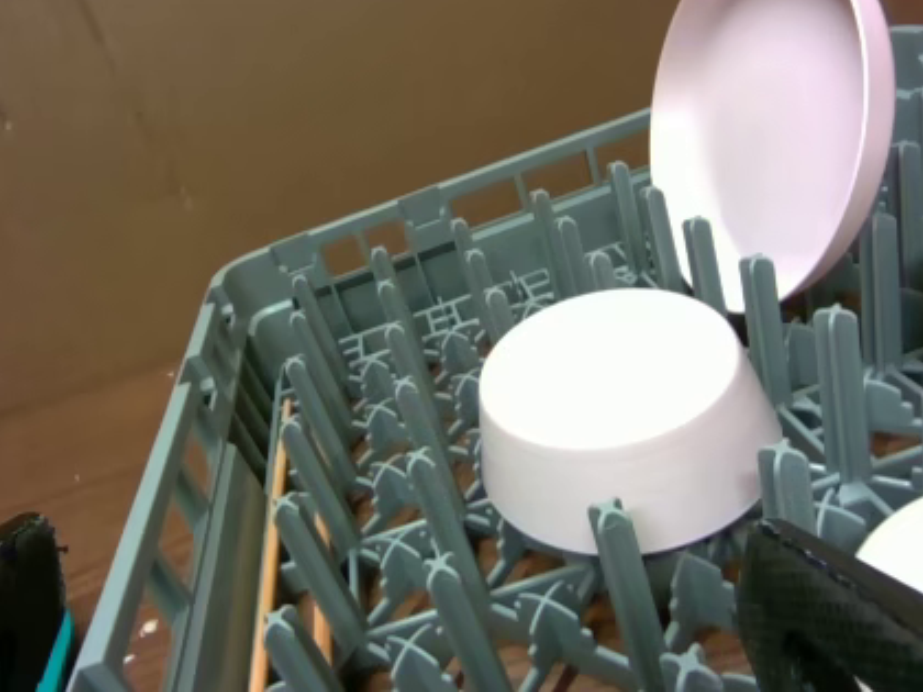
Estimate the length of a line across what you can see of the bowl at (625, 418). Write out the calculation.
Real span ~ 10.7 cm
Edges: (480, 421), (776, 421)
Span in pixels = 776 - 480 = 296 px
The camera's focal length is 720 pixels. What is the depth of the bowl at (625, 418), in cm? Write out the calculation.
Depth = focal length * real span / span in pixels = 720 * 10.7 / 296 = 26.0 cm
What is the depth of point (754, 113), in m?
0.37
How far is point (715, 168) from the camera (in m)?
0.40
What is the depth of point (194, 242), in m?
0.61
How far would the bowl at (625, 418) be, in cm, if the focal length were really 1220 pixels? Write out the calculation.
Depth = focal length * real span / span in pixels = 1220 * 10.7 / 296 = 44.1 cm
